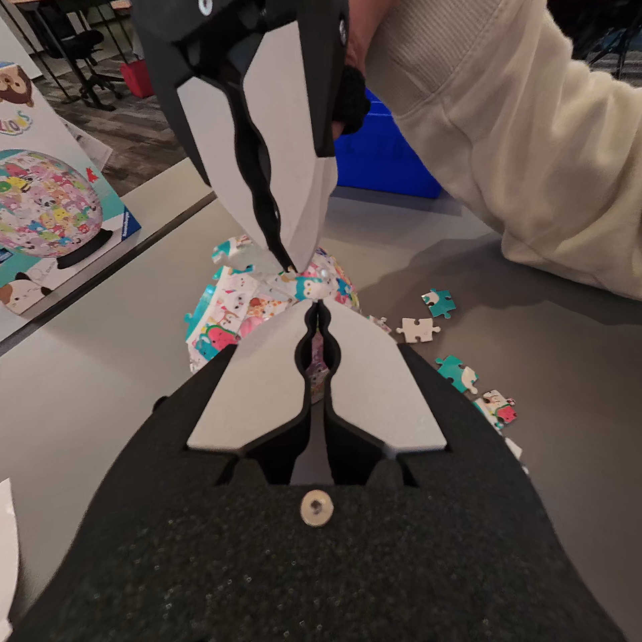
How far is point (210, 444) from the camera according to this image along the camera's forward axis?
6.4cm

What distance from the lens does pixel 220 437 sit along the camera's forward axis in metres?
0.07

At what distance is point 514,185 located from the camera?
0.21 meters

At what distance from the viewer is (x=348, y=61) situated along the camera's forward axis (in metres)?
0.12

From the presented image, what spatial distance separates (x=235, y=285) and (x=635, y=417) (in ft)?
0.98

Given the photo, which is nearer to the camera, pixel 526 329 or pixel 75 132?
pixel 526 329

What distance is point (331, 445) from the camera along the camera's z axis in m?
0.08

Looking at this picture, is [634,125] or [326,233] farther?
[326,233]

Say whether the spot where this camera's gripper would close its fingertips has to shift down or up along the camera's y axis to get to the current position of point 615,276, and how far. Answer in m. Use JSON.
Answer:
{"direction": "up", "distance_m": 0.028}

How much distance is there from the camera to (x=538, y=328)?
251 mm

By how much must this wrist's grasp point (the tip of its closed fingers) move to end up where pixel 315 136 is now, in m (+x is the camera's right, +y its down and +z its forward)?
(-0.001, -0.061, -0.040)

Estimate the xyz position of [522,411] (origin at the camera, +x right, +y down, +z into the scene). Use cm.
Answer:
(15.8, 7.1, 21.2)

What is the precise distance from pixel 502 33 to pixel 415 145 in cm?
7.4

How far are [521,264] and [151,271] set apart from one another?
0.45 meters

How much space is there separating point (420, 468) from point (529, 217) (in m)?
0.25

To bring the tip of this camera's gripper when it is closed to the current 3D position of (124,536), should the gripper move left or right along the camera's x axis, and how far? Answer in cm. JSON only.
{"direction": "left", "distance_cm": 3.4}

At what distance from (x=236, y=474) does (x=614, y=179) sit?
0.30 meters

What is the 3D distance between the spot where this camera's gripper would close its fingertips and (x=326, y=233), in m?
0.25

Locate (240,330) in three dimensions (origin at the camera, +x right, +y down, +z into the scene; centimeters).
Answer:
(-4.1, 0.5, 13.8)

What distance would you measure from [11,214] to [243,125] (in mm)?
361

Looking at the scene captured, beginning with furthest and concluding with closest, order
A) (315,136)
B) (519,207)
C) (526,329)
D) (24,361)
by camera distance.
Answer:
1. (24,361)
2. (526,329)
3. (519,207)
4. (315,136)

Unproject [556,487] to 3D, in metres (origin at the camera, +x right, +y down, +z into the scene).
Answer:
(0.160, 0.112, 0.182)

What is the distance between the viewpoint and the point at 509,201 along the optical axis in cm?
21.7

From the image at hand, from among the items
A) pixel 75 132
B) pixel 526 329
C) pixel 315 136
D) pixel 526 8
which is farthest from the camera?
pixel 75 132

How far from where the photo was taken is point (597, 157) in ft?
0.62

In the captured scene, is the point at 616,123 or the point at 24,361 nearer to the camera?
the point at 616,123

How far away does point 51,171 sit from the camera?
31.5 centimetres
